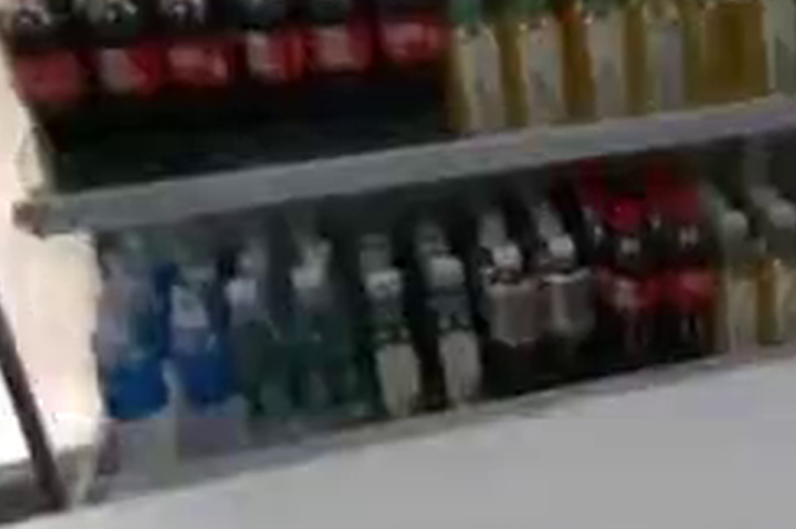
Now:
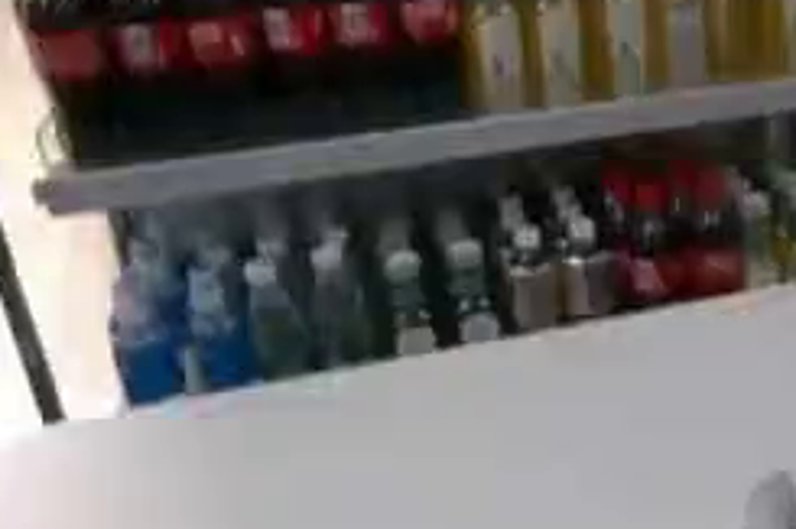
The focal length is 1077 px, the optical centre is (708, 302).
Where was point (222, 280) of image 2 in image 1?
[204, 300]
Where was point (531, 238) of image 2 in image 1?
[511, 256]
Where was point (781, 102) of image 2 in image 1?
[759, 122]
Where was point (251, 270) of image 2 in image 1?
[233, 289]
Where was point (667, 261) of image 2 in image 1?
[645, 279]
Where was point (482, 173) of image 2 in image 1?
[463, 189]
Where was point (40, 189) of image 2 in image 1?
[22, 212]
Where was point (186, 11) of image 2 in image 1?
[167, 34]
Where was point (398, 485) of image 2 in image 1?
out of view
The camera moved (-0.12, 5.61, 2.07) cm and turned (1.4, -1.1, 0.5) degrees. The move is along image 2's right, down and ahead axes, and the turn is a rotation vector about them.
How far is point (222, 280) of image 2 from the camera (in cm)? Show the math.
In image 1: (204, 300)
Lens distortion: small
Corrected for the turn = (204, 300) rotated by (-1.4, 1.1, -0.5) degrees = (229, 330)
Parallax in y = 330 - 280 = 50 px
Pixels from centre = 330 - 302 = 28 px
Depth = (focal length × move down - pixels from centre × move ahead) / parallax = (1077 × 5.61 - 28 × 2.07) / 50 = (6041.97 - 57.96) / 50 = 5984.01 / 50 = 119.7 cm
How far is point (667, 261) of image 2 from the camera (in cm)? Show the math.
In image 1: (645, 279)
Lens distortion: small
Corrected for the turn = (645, 279) rotated by (-1.4, 1.1, -0.5) degrees = (666, 306)
Parallax in y = 306 - 261 = 45 px
Pixels from centre = 306 - 302 = 4 px
Depth = (focal length × move down - pixels from centre × move ahead) / parallax = (1077 × 5.61 - 4 × 2.07) / 45 = (6041.97 - 8.28) / 45 = 6033.69 / 45 = 134.1 cm
